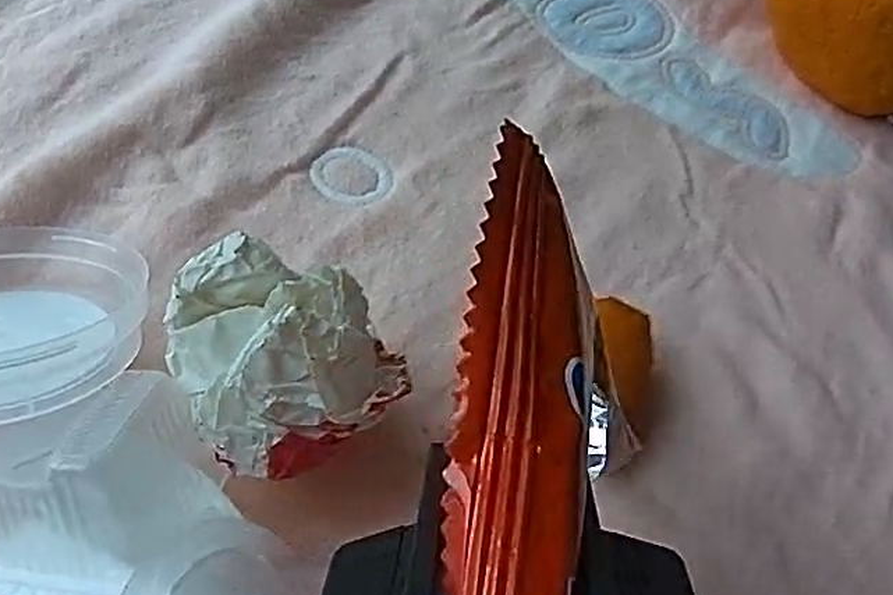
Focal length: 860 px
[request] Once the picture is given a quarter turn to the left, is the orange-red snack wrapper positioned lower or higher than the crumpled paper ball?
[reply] higher
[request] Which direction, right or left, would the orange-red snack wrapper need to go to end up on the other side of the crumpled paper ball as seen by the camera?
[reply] left
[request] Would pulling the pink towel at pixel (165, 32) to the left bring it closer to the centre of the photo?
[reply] no
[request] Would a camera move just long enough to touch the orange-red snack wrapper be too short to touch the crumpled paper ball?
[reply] yes
